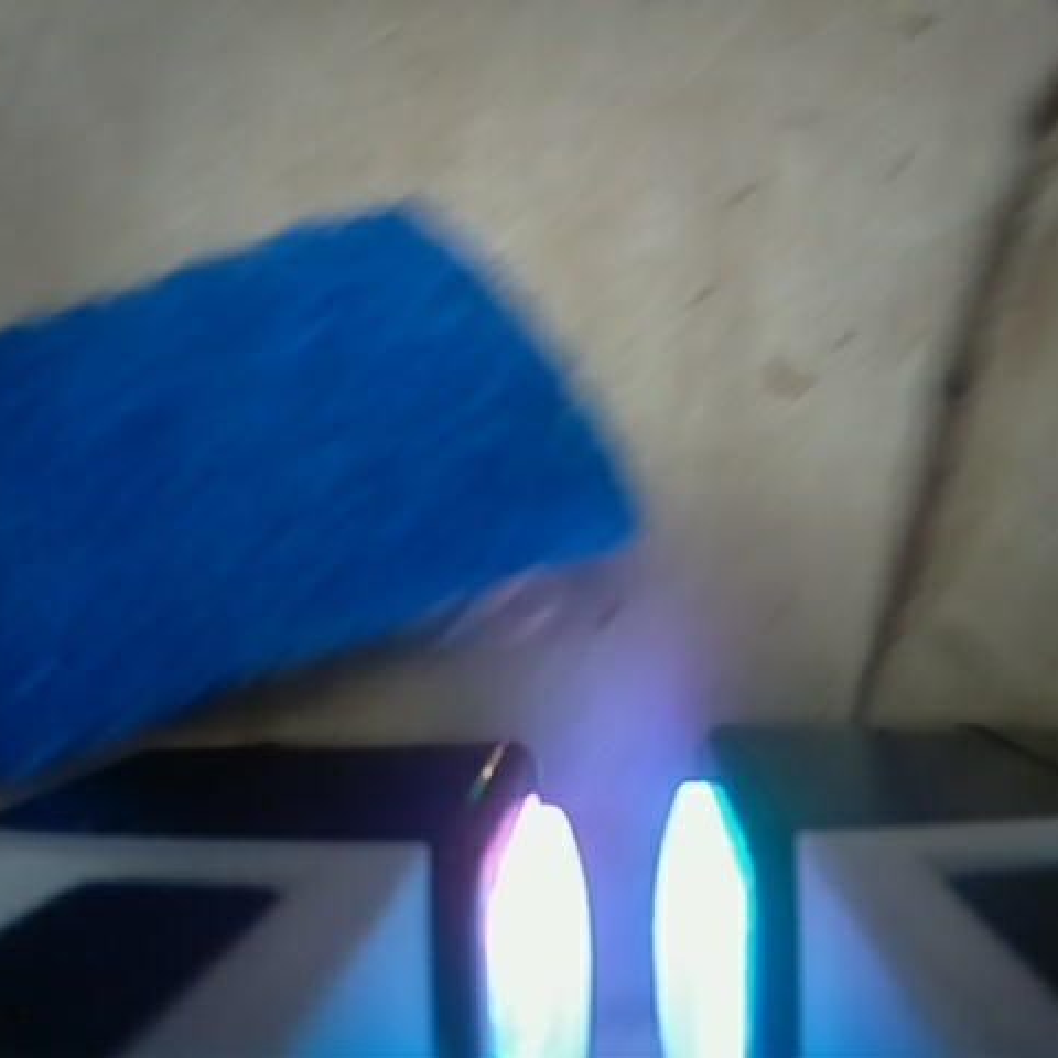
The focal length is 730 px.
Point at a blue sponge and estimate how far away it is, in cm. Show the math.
Position in the image: (197, 483)
Edge pixels: (130, 293), (278, 671)
Apparent size = sqrt((278 - 130)^2 + (671 - 293)^2) = 406 px
Real size: about 2.6 cm
Depth = focal length * real size / apparent size = 730 * 2.6 / 406 = 4.7 cm
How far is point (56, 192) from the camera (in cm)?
6.3
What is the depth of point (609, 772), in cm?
6.6
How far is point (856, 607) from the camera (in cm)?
6.4
